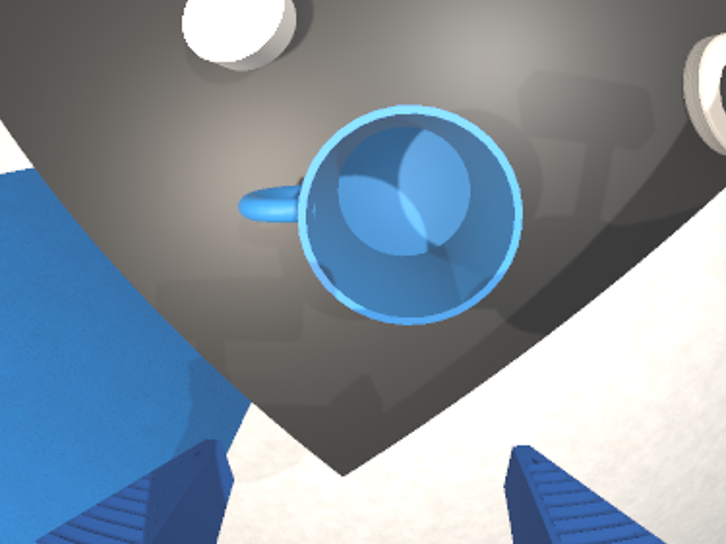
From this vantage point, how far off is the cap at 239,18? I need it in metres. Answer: About 0.193 m
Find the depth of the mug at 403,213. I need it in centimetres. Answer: About 24.6 cm
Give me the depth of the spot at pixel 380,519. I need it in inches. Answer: About 48.0 in
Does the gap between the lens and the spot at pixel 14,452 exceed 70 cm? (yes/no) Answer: No
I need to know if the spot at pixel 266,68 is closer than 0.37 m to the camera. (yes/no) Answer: Yes
